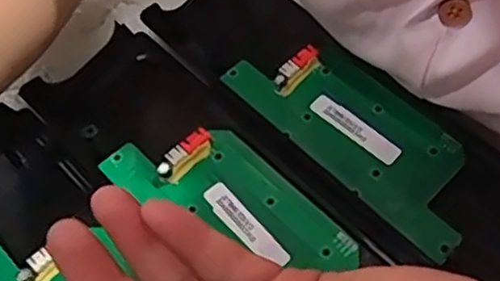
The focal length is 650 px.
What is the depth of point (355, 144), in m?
0.299
